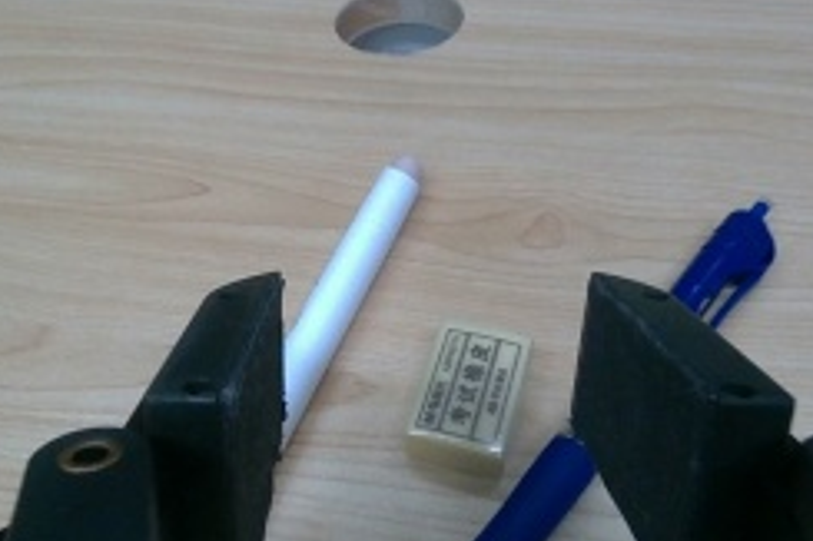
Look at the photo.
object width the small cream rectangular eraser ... 2.1 centimeters.
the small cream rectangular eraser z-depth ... 15.9 centimeters.
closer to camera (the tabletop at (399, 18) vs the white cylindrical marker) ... The white cylindrical marker.
